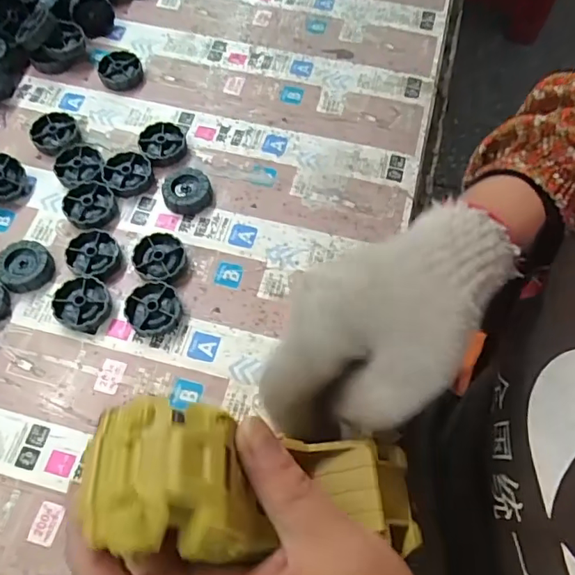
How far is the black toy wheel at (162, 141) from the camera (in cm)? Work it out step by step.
Edge pixels: (138, 144), (187, 144)
Actual size ≈ 4.1 cm
Size in the image = 187 − 138 = 49 px
Focal length ≈ 510 px
Depth = focal length × actual size / size in the image = 510 × 4.1 / 49 = 42.7 cm
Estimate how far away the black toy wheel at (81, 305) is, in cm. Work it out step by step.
Edge pixels: (51, 305), (112, 305)
Actual size ≈ 4.4 cm
Size in the image = 112 − 51 = 61 px
Depth = focal length × actual size / size in the image = 510 × 4.4 / 61 = 36.8 cm
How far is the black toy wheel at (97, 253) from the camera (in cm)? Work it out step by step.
Edge pixels: (65, 255), (122, 255)
Actual size ≈ 4.4 cm
Size in the image = 122 − 65 = 57 px
Depth = focal length × actual size / size in the image = 510 × 4.4 / 57 = 39.4 cm
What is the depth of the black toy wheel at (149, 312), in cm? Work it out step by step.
Edge pixels: (123, 310), (183, 310)
Actual size ≈ 4.3 cm
Size in the image = 183 − 123 = 60 px
Depth = focal length × actual size / size in the image = 510 × 4.3 / 60 = 36.5 cm
